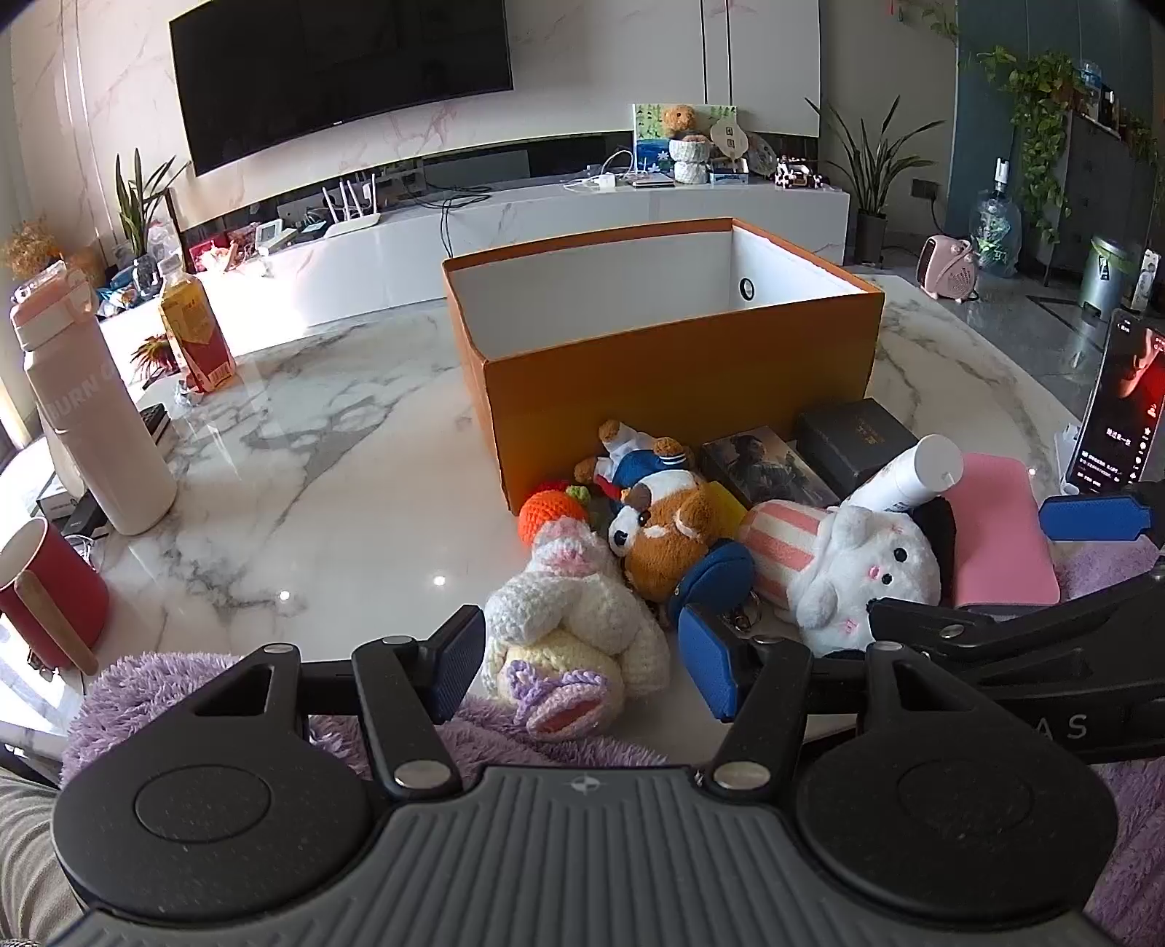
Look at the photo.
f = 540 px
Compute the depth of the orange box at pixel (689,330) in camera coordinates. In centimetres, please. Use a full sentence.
The camera is separated from the orange box at pixel (689,330) by 31.1 cm.
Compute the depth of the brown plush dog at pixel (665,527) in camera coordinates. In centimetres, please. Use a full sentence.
The camera is separated from the brown plush dog at pixel (665,527) by 24.6 cm.
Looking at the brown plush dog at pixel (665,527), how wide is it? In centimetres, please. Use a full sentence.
The real-world width of the brown plush dog at pixel (665,527) is close to 5.6 cm.
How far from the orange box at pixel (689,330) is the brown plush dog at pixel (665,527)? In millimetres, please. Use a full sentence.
The brown plush dog at pixel (665,527) and the orange box at pixel (689,330) are 133 mm apart.
